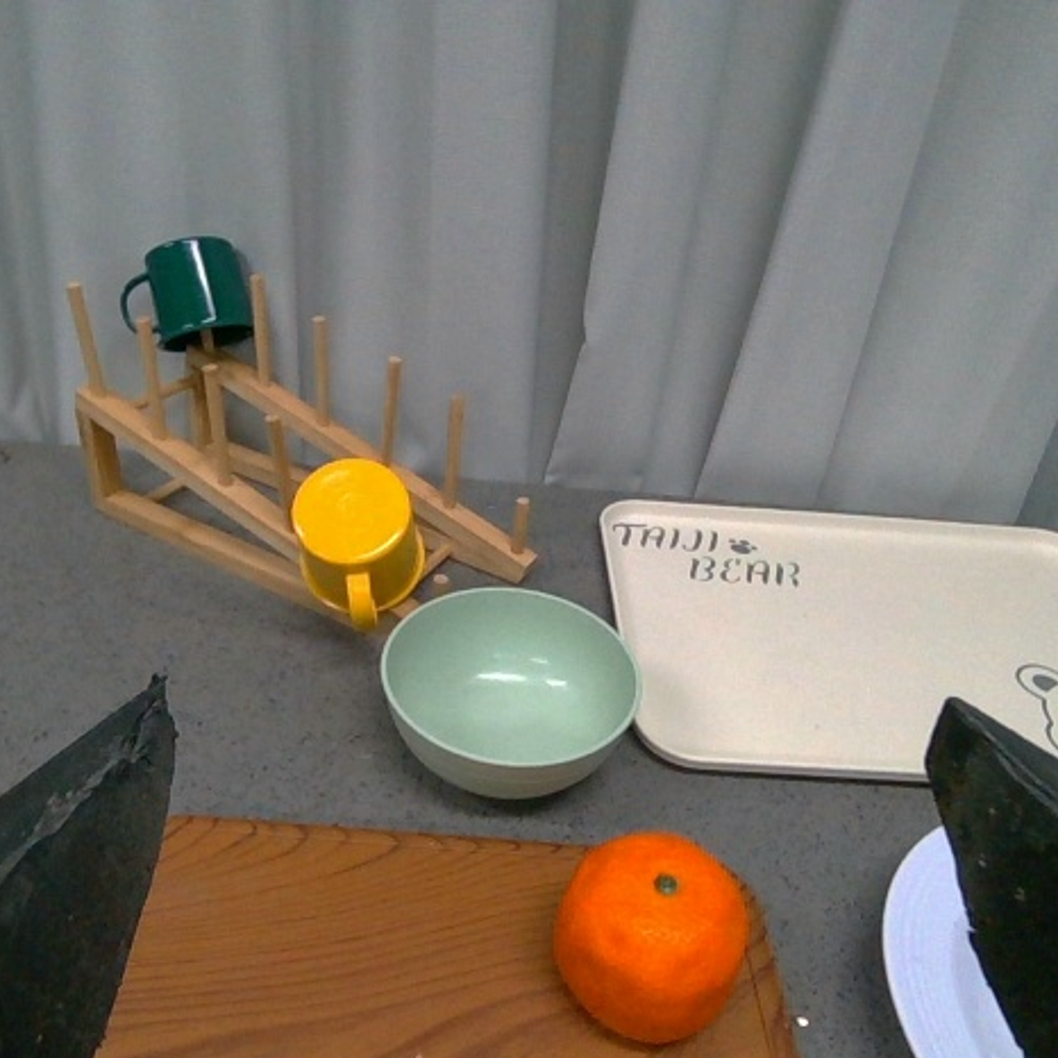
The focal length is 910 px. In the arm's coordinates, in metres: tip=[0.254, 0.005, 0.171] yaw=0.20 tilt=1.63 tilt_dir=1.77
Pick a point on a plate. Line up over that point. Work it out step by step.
Plate: at (947, 1009)
Spot straight below the gripper: below the picture
Error right in the picture ≈ 0.196 m
Error up in the picture ≈ 0.159 m
Picture right, in the arm's axes = (cos(yaw), sin(yaw)) = (cos(0.20), sin(0.20)) = (0.980, 0.199)
Picture up, in the arm's axes = (-sin(yaw), cos(yaw)) = (-0.199, 0.980)
Move = error right × picture right + error up × picture up = 0.196 × (0.980, 0.199) + 0.159 × (-0.199, 0.980) = (0.160, 0.195) m
Target = tip + move = (0.254, 0.005) + (0.160, 0.195) = (0.414, 0.200) m
Distance to move = √(0.160² + 0.195²) = 0.252 m
Lined up before the move (within 0.02 m)? 0.252 ≥ 0.02, so no
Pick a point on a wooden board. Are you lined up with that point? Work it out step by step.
Wooden board: at (312, 954)
Spot straight below the gripper: below the picture
Error right in the picture ≈ -0.064 m
Error up in the picture ≈ 0.183 m
Picture right, in the arm's axes = (cos(yaw), sin(yaw)) = (cos(0.20), sin(0.20)) = (0.980, 0.199)
Picture up, in the arm's axes = (-sin(yaw), cos(yaw)) = (-0.199, 0.980)
Move = error right × picture right + error up × picture up = -0.064 × (0.980, 0.199) + 0.183 × (-0.199, 0.980) = (-0.099, 0.167) m
Target = tip + move = (0.254, 0.005) + (-0.099, 0.167) = (0.155, 0.172) m
Distance to move = √((-0.099)² + 0.167²) = 0.194 m
Lined up (within 0.02 m)? 0.194 ≥ 0.02, so no
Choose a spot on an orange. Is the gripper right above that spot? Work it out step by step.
Orange: at (650, 936)
Spot straight below the gripper: below the picture
Error right in the picture ≈ 0.066 m
Error up in the picture ≈ 0.149 m
Picture right, in the arm's axes = (cos(yaw), sin(yaw)) = (cos(0.20), sin(0.20)) = (0.980, 0.199)
Picture up, in the arm's axes = (-sin(yaw), cos(yaw)) = (-0.199, 0.980)
Move = error right × picture right + error up × picture up = 0.066 × (0.980, 0.199) + 0.149 × (-0.199, 0.980) = (0.035, 0.159) m
Target = tip + move = (0.254, 0.005) + (0.035, 0.159) = (0.289, 0.164) m
Distance to move = √(0.035² + 0.159²) = 0.163 m
Lined up (within 0.02 m)? 0.163 ≥ 0.02, so no
